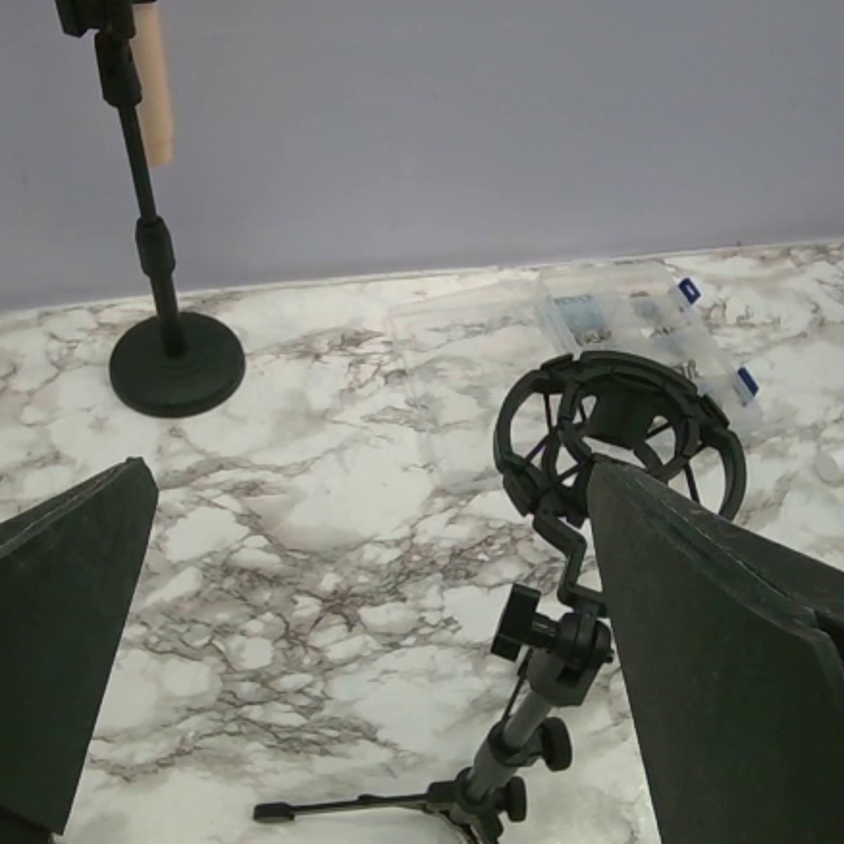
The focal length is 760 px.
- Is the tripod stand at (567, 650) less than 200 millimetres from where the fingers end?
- Yep.
